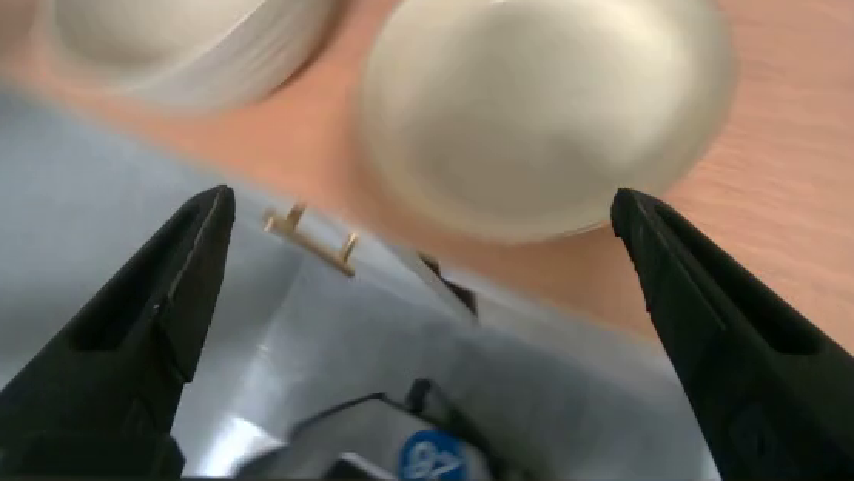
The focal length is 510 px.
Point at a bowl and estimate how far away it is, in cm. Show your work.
Pixel: (548, 84)
Opposite edges: (361, 89), (732, 89)
Apparent span = 732 - 361 = 371 px
True span ≈ 15.9 cm
Depth = focal length × true span / apparent span = 510 × 15.9 / 371 = 21.9 cm
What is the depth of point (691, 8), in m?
0.215
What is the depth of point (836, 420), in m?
0.062
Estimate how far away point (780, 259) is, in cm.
18.5
